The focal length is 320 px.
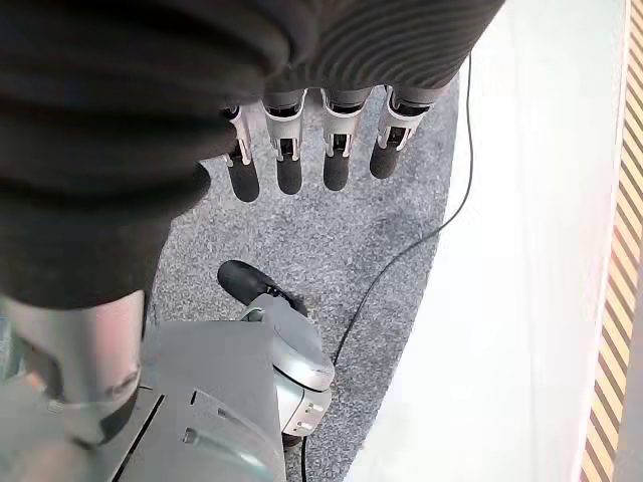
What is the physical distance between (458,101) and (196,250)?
2.393 ft

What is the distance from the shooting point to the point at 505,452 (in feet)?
2.175

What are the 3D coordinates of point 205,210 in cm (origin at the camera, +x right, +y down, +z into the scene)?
(-21.7, -10.1, 66.3)

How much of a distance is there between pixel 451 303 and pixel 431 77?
26.81 inches

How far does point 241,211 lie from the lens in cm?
67.2

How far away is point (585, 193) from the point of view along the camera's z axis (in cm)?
79.3

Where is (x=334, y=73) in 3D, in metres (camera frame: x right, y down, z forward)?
(0.007, -0.052, 0.090)

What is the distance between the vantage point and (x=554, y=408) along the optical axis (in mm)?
685

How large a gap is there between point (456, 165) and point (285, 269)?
0.482 meters

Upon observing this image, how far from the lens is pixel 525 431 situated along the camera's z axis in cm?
67.1

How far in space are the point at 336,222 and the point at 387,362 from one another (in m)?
0.313

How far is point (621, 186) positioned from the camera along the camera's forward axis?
804 millimetres

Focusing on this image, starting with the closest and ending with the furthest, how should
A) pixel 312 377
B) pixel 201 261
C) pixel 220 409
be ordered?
pixel 220 409 → pixel 312 377 → pixel 201 261

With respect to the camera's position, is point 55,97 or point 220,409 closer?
point 55,97

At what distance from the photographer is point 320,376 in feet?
0.935

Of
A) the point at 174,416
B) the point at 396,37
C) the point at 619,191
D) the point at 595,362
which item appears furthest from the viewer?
the point at 619,191

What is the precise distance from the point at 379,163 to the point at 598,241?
88.9 cm

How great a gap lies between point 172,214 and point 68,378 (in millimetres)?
43

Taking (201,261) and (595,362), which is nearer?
(201,261)

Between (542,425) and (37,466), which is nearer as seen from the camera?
(37,466)

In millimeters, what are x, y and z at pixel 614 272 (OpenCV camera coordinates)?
(736, 34, 763)

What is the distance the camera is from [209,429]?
12.4 centimetres

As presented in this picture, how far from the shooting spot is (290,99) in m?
0.122
